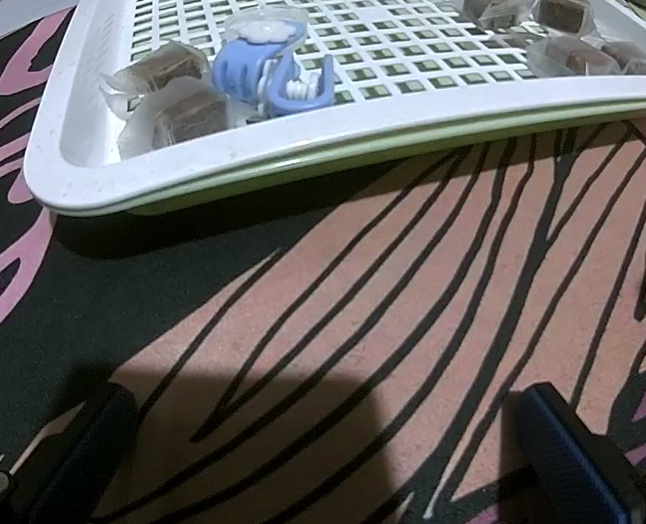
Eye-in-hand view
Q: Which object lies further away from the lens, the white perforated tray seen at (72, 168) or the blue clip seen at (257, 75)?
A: The more distant is the blue clip.
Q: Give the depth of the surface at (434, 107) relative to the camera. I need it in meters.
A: Its depth is about 0.126 m.
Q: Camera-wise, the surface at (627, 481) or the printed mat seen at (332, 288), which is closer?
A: The surface at (627, 481) is closer.
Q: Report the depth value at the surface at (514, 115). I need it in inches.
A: 5.2 in, roughly.
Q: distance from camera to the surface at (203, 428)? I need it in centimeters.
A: Its depth is about 11.1 cm.
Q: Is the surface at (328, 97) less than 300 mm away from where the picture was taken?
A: yes
